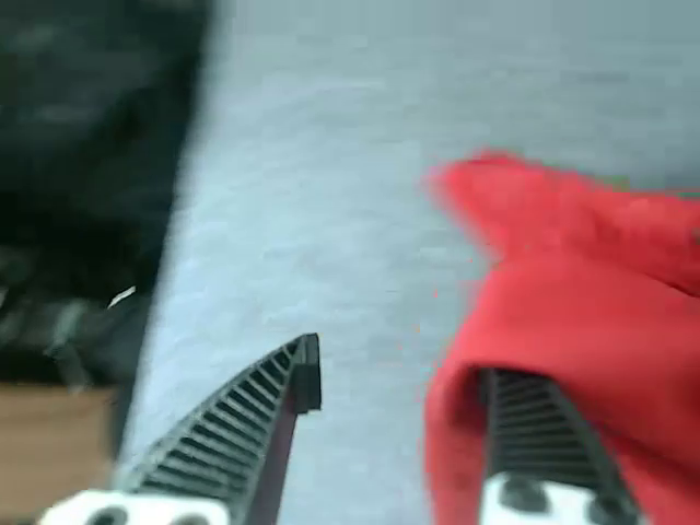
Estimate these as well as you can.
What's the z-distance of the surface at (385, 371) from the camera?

Roughly 304 mm

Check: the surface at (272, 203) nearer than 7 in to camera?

No

